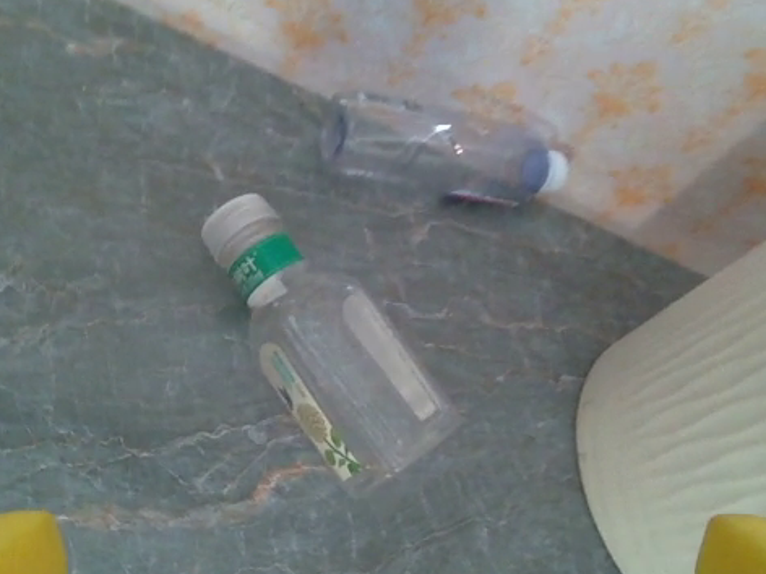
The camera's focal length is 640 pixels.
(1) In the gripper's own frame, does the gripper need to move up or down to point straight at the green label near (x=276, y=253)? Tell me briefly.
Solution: Shift down.
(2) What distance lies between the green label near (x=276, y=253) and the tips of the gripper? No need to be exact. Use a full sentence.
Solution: From the fingertips, the distance to the green label near (x=276, y=253) comes to 242 mm.
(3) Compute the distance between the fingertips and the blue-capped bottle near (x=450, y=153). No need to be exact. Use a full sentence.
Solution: Right now, the blue-capped bottle near (x=450, y=153) is 354 mm from the gripper tips.
